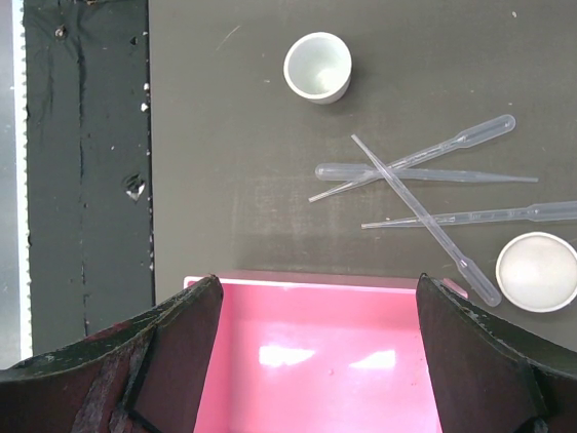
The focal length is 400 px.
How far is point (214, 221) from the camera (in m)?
0.322
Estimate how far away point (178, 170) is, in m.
0.328
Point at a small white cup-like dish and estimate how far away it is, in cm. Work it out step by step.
Position in the image: (318, 61)
Opposite edges: (288, 51), (349, 81)
Size in pixels = sqrt((349 - 288)^2 + (81 - 51)^2) = 68 px
True size ≈ 4.7 cm
Depth = focal length * true size / size in pixels = 400 * 4.7 / 68 = 27.6 cm
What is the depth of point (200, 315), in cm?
12.4
